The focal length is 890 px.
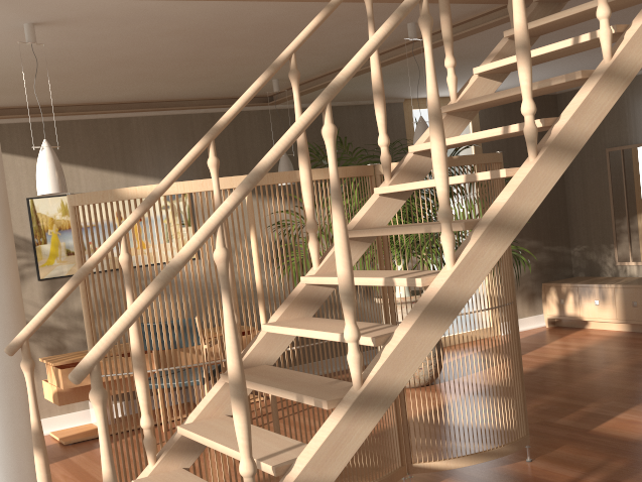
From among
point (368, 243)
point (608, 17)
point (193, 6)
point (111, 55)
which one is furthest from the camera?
point (111, 55)

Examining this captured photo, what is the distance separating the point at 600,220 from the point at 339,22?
198 inches

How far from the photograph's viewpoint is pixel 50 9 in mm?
4020

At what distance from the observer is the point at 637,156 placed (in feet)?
28.4

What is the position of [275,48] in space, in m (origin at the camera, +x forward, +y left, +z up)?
(5.61, 0.28, 1.19)

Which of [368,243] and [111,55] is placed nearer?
[368,243]

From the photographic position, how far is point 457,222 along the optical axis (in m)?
3.21

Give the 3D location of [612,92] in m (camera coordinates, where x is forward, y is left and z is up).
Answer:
(3.43, -1.10, 0.56)

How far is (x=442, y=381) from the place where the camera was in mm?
7054

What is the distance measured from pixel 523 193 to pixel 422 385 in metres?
3.92

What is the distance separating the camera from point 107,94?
659cm

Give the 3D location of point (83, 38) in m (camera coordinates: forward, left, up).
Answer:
(4.68, 1.24, 1.05)

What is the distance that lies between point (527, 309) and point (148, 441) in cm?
642

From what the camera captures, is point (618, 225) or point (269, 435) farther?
point (618, 225)

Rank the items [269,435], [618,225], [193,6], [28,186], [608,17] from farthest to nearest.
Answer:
[618,225], [28,186], [193,6], [608,17], [269,435]

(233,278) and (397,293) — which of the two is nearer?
(233,278)

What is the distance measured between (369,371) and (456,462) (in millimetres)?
1749

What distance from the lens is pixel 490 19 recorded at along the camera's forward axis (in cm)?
528

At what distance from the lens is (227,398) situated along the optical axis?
361 cm

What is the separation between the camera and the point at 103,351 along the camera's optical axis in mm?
2436

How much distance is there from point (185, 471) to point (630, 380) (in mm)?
4001

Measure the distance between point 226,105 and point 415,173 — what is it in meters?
3.66

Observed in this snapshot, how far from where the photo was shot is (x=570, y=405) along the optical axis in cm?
583
